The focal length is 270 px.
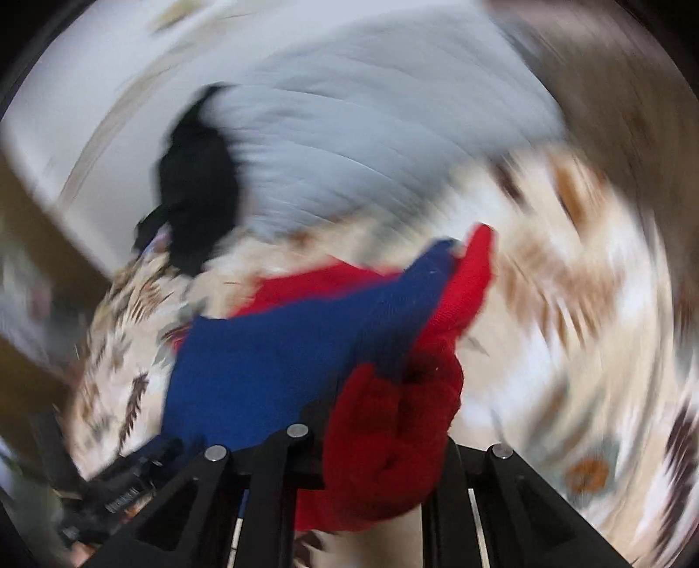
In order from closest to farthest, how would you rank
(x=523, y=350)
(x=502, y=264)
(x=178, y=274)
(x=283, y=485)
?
(x=283, y=485), (x=523, y=350), (x=502, y=264), (x=178, y=274)

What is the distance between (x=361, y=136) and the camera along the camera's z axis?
0.334 meters

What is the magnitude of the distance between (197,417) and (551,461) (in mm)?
352

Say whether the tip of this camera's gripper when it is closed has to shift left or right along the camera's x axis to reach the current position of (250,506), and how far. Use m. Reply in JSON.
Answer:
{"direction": "left", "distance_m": 0.026}

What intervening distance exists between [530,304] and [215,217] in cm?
59.1

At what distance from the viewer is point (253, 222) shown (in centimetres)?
45.4

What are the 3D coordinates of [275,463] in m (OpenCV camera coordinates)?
(-0.022, 0.044, 0.064)

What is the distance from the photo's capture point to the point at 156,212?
0.794 metres

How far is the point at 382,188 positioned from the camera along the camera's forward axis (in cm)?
36.2

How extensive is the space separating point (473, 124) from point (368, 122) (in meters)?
0.162

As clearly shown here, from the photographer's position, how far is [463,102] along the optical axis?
0.301m

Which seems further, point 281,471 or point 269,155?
point 269,155

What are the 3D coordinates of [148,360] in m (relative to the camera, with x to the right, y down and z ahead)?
(-0.395, 0.102, 0.397)

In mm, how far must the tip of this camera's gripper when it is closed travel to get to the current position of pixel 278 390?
139

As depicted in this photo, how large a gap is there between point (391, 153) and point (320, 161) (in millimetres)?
103

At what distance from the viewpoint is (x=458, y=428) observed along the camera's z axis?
19.1 centimetres

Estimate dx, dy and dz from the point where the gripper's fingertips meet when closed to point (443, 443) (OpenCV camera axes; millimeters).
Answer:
(25, 4, -60)

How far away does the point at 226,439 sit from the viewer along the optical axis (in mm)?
225

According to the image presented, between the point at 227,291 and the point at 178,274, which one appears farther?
the point at 178,274

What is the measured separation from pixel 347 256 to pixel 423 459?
31.6cm

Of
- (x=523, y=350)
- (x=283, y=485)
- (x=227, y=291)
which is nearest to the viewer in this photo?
(x=283, y=485)

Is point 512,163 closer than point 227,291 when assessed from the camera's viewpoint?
Yes

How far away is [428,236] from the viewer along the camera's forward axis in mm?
329

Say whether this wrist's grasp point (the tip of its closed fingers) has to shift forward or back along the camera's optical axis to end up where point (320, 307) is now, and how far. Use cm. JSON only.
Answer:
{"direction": "forward", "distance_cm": 14.5}

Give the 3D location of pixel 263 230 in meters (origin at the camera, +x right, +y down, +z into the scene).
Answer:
(-0.159, -0.135, 0.438)

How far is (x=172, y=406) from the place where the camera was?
27.4 cm

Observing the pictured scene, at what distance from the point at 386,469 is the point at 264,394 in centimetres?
21.0
